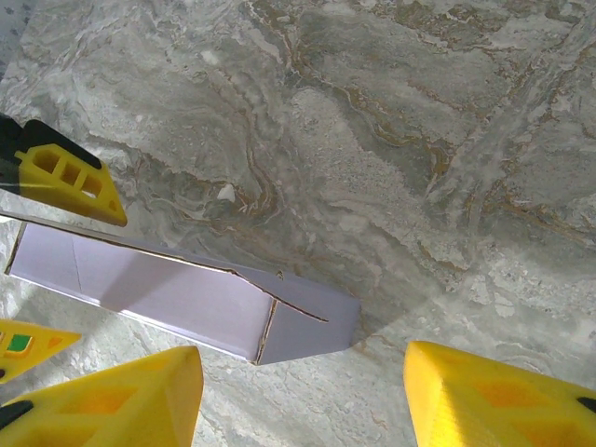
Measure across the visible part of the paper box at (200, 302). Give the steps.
Real size: about 24.0 cm
Endpoints: (10, 260), (351, 336)
Apparent size = sqrt((351 - 10)^2 + (336 - 260)^2) = 349 px
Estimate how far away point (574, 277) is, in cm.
23.7
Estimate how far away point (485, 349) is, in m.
0.245
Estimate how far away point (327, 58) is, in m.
0.359
